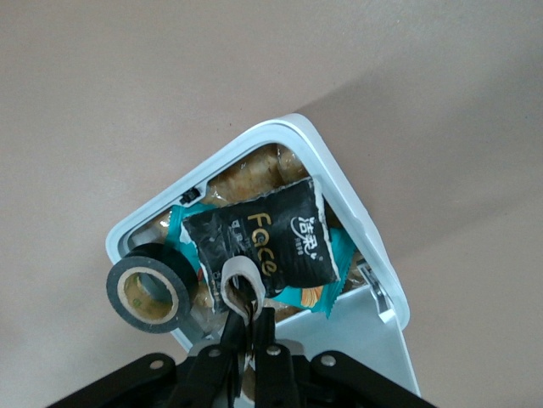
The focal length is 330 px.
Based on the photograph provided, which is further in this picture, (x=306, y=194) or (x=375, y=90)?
(x=375, y=90)

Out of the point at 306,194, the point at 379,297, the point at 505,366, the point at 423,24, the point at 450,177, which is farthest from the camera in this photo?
the point at 505,366

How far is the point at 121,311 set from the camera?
201 millimetres

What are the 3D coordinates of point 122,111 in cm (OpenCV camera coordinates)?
(-13.7, -8.5, 29.7)

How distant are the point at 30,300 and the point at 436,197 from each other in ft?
1.54

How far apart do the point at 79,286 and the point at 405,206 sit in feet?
1.19

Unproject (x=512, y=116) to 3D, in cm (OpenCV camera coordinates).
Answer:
(18.4, -6.8, 25.1)

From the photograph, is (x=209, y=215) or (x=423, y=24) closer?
(x=209, y=215)

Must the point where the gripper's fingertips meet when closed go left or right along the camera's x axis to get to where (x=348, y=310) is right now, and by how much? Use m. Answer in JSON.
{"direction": "right", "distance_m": 0.057}

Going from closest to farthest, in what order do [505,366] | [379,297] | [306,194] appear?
[306,194], [379,297], [505,366]

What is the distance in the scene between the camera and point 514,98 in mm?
247

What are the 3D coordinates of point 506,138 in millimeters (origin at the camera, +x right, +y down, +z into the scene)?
(183, -52, 257)

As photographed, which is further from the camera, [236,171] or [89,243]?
[89,243]

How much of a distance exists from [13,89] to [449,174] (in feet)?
1.32

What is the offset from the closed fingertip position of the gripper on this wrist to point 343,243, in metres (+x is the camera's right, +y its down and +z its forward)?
(0.051, -0.038, 0.027)

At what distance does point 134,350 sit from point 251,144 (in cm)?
35.3

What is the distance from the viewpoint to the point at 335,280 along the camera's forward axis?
0.539ft

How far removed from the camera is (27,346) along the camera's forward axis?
1.399 feet

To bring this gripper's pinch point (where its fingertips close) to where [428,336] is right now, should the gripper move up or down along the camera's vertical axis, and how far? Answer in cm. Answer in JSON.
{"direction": "down", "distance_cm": 7.2}

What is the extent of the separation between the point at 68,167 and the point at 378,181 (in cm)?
30.0

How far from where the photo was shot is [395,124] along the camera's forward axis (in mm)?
266

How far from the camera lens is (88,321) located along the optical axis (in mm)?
394

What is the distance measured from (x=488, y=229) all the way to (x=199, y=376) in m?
0.28

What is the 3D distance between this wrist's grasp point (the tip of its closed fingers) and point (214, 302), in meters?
0.02

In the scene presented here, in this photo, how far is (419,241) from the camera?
0.973 feet

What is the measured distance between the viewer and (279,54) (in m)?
0.26

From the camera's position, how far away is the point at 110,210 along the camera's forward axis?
33.5cm
